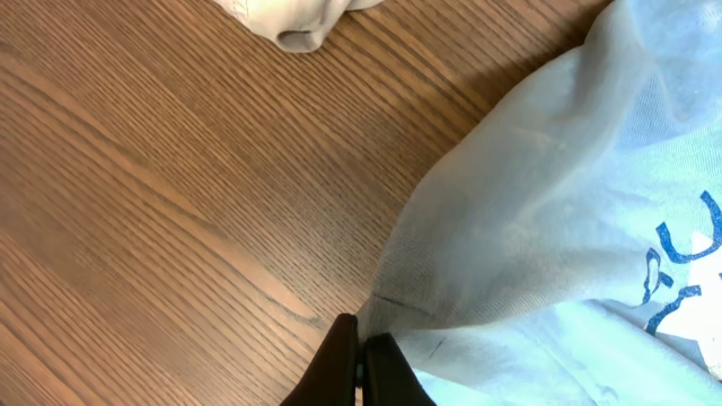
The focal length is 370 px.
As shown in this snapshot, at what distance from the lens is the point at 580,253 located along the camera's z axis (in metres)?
0.166

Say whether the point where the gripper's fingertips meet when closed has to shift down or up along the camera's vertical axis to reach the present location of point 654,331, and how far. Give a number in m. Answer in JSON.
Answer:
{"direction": "down", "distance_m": 0.029}

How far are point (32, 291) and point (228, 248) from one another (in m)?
0.173

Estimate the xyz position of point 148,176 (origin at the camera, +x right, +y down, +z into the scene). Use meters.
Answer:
(-0.138, -0.018, 0.236)

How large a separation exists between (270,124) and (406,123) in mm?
79

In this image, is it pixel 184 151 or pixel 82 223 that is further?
pixel 82 223

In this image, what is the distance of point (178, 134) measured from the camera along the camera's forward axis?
226 mm

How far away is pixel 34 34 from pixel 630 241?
1.190 feet

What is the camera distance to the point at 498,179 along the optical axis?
14.7 cm

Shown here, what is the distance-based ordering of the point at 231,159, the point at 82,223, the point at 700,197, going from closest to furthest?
1. the point at 700,197
2. the point at 231,159
3. the point at 82,223

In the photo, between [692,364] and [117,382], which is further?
[117,382]

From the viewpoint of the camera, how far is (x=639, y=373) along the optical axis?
0.183 m

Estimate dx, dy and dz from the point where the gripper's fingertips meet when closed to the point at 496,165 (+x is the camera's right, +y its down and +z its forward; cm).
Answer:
(5.5, -4.9, 5.2)

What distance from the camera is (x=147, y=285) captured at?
0.253 metres

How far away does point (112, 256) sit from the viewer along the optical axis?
254mm

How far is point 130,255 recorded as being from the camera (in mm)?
251

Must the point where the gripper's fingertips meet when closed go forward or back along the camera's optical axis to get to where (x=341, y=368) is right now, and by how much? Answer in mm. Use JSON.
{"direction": "back", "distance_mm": 30}

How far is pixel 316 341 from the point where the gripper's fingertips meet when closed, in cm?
15.3

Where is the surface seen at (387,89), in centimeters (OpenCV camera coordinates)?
(1.4, -6.2, 19.7)

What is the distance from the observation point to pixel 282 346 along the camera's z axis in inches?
9.52

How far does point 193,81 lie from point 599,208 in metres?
0.227

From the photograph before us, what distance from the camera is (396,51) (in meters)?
0.192

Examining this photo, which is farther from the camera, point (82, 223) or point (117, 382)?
point (117, 382)

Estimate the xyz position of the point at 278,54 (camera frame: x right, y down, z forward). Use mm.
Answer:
(-47, -84, 205)

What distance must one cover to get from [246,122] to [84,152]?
0.121 metres

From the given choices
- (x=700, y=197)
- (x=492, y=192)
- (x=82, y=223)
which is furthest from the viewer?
(x=82, y=223)

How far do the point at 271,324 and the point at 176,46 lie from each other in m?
0.181
